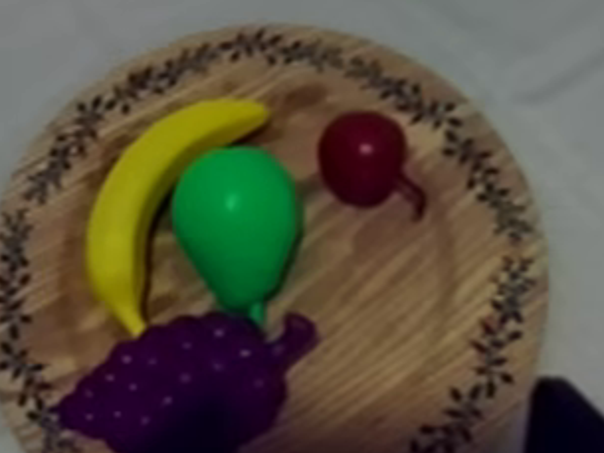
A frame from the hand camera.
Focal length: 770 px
**Question:** The spot at <288, 325> — depth, in inches? No need to be exact.
**Answer:** 14 in

**Question:** Give me the range from the camera to the spot at <129, 153>. Report lengths in inches. No need to be exact.
**Answer:** 16 in

**Question:** How far away from the viewer does the spot at <284, 115> sit, in inches? No need to be exact.
**Answer:** 17 in

**Question:** Does the gap between the lens and the spot at <395, 88> exceed 9 in?
**Answer:** yes

**Question:** Measure the straight-line distance from the spot at <603, 295> to the spot at <284, 115>. Report lengths in inches. No need to be exact.
**Answer:** 8 in

**Question:** I'd like the distance from the camera to the spot at <361, 281>. Report lengths in inches. No need to be exact.
**Answer:** 16 in

